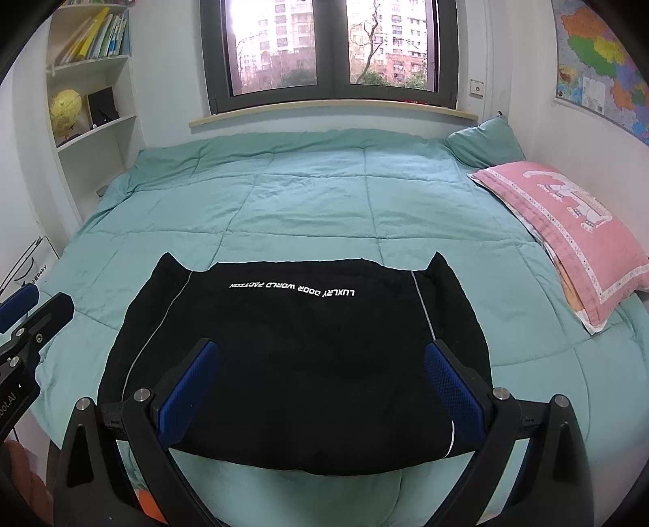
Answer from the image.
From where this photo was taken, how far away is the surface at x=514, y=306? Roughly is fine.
Estimated at 418mm.
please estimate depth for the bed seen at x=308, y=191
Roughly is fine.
Roughly 734mm.
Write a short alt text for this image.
A black garment spread on a bed in front of two grippers.
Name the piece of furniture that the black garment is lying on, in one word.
Bed
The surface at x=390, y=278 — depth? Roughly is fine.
Roughly 346mm.
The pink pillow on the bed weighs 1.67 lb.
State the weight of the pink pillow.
1.67 lb
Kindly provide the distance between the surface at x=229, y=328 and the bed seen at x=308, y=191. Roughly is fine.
Looks like 559mm.
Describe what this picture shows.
Two dark gripper jaws with blue pads reach toward a black garment with white lettering laid out on a bed in a bedroom with a window, a bookshelf and a wall map.
